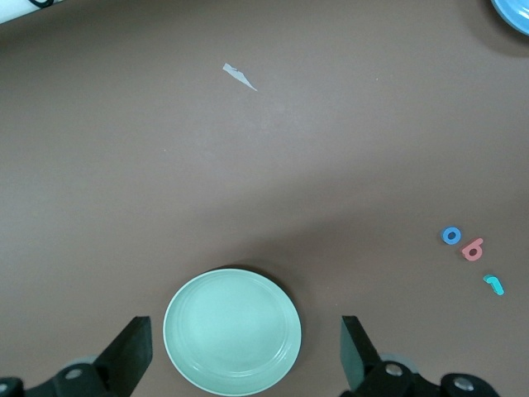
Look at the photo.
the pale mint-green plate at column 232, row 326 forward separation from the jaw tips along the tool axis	12 in
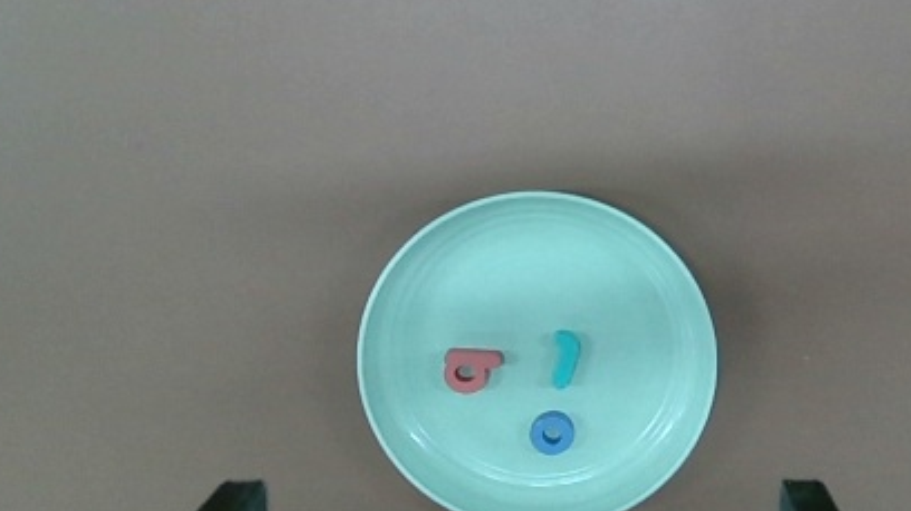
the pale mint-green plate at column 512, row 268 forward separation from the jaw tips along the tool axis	13 in
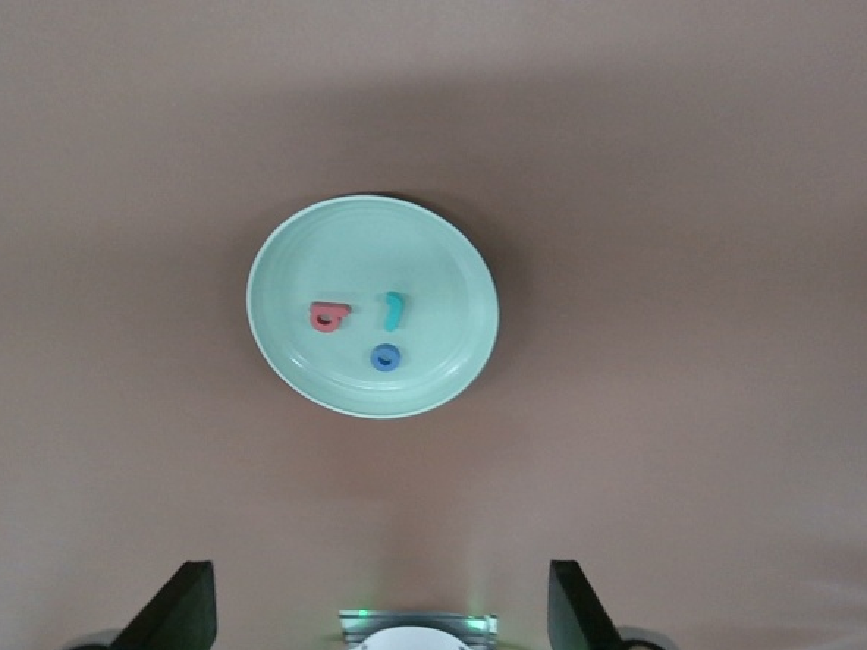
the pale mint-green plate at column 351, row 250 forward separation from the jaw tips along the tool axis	11 in
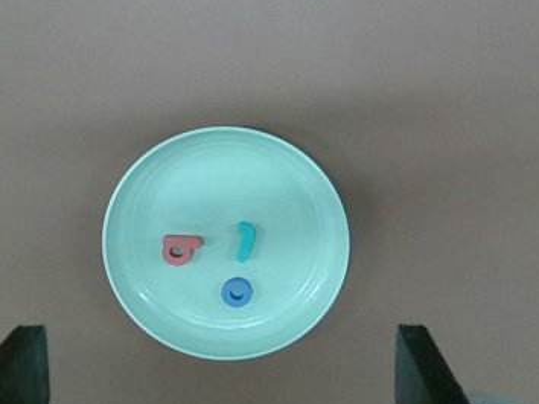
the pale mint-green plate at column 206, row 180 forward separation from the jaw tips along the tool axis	13 in
